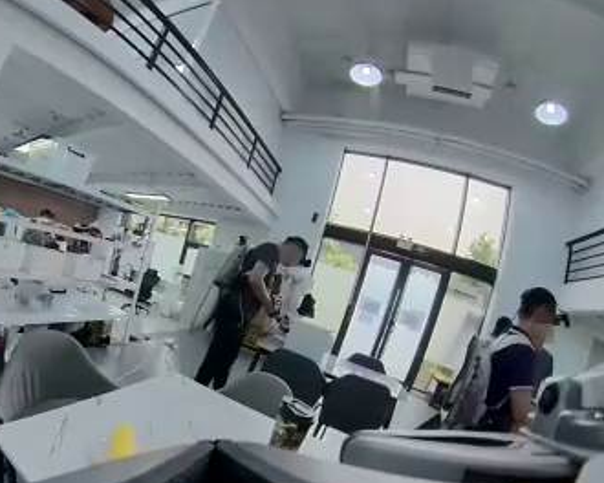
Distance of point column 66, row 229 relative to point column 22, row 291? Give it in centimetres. 82.9 centimetres
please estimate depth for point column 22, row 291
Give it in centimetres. 170.1 centimetres
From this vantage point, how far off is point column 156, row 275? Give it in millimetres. 5668 millimetres
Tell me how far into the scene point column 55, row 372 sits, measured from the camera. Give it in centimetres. 63.8 centimetres
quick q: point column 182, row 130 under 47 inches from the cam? no
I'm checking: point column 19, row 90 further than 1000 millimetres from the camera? yes
